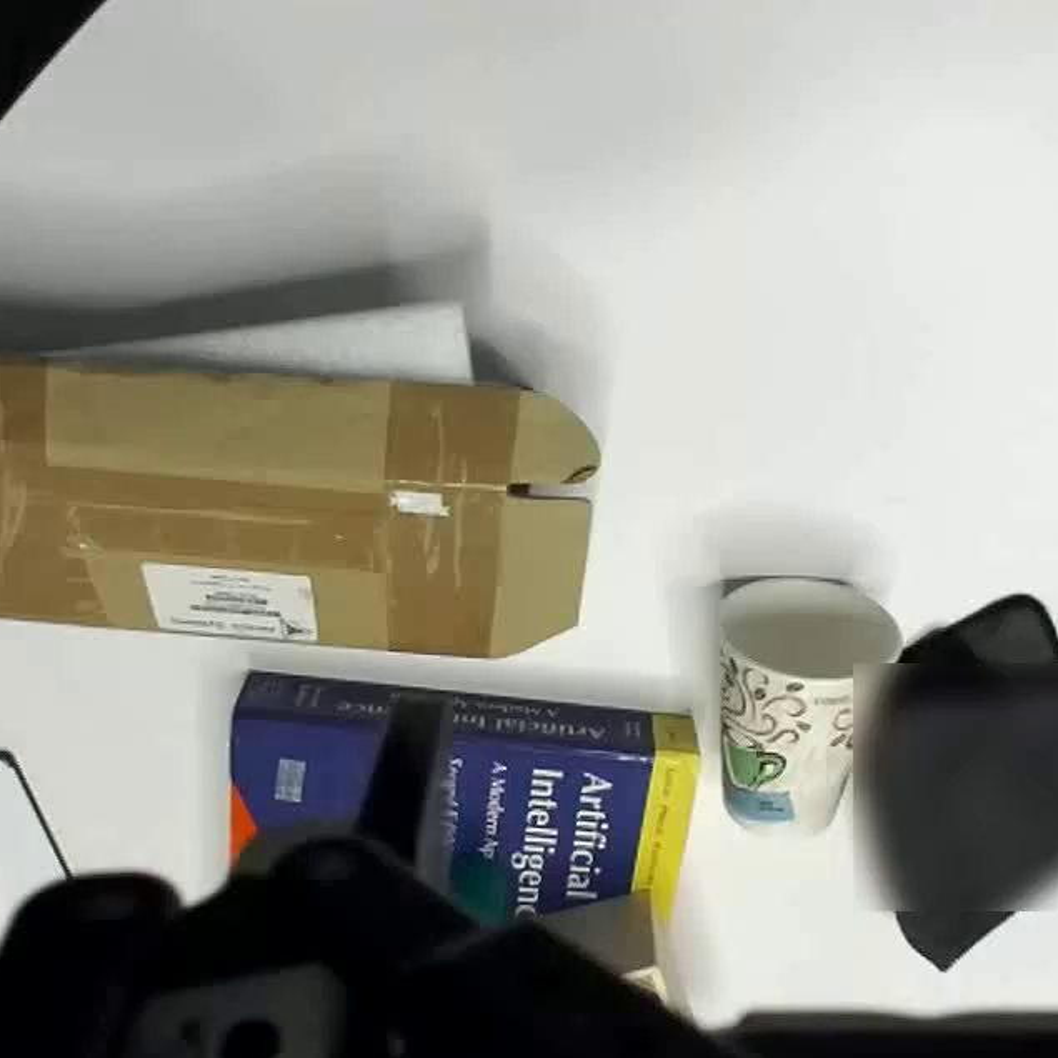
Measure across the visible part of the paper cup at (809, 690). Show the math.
True span: about 12.9 cm
Edges: (809, 580), (809, 832)
Span in the image = 832 - 580 = 252 px
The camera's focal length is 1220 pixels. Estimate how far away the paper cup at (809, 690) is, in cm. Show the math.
Distance = focal length * true span / span in the image = 1220 * 12.9 / 252 = 62.5 cm
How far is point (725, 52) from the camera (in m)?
0.52
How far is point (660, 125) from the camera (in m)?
0.54
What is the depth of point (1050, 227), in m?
0.55
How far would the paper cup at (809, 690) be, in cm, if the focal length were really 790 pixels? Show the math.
Distance = focal length * true span / span in the image = 790 * 12.9 / 252 = 40.4 cm
